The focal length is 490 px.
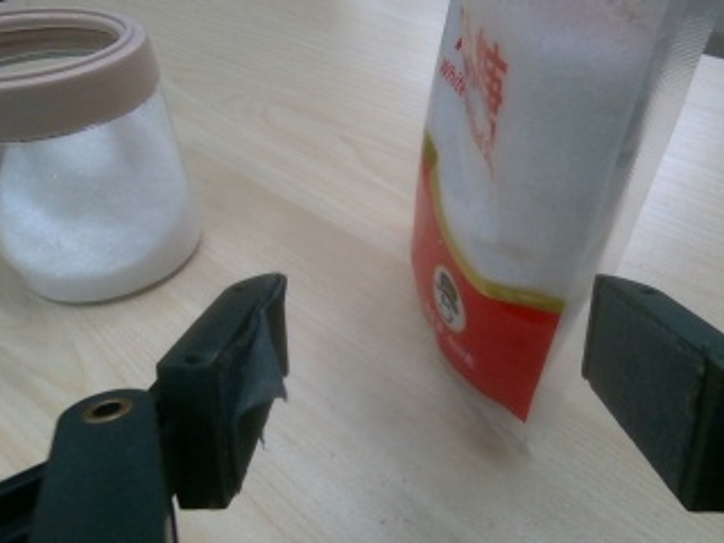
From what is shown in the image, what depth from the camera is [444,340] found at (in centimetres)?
16.8

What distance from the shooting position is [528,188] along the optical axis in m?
0.106

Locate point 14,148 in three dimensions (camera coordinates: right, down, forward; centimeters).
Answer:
(-10.9, -3.9, 16.1)

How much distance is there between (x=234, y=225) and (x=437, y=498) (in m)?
0.162

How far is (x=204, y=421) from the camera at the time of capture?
0.224ft

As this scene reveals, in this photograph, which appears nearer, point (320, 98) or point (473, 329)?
point (473, 329)

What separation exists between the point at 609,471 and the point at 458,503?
0.166 ft

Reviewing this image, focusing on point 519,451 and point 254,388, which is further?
point 519,451

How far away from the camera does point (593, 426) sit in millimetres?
163

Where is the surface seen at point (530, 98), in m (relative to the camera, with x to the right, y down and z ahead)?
(0.033, -0.034, 0.095)

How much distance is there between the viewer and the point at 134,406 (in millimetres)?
66

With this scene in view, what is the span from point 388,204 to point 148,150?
118 mm

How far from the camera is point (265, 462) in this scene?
0.518ft

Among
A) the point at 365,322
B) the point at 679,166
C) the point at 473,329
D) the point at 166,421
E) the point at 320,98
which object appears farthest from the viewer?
the point at 320,98

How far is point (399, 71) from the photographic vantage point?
0.389 metres

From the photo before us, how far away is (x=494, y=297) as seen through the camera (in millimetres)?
130

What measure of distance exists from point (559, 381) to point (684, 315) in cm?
10.7

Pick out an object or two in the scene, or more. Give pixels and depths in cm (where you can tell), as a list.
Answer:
- pouch (523, 204)
- jar (82, 170): 17.5 cm
